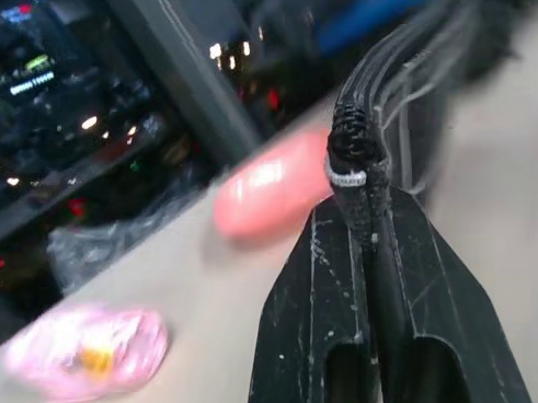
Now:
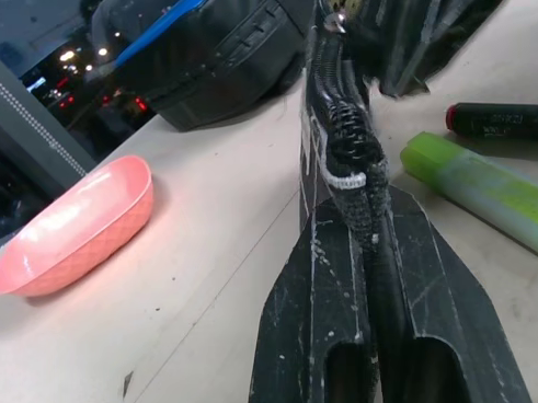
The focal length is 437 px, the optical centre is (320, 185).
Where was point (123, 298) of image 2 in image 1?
hidden
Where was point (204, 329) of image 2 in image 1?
hidden
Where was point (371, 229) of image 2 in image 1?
on the gripper
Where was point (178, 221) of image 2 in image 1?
hidden
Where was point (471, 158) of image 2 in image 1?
out of view
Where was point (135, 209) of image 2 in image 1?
hidden
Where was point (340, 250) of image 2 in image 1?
on the gripper
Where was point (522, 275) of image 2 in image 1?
out of view
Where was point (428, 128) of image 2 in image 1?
out of view
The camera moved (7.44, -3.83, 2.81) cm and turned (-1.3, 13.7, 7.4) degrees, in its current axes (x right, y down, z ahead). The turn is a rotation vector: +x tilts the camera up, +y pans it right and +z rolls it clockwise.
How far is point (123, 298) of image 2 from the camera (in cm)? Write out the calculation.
In image 1: hidden, so can't triangulate
Depth ≈ 29.5 cm
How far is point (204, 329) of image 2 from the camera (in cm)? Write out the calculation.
In image 1: hidden, so can't triangulate
Depth ≈ 23.1 cm
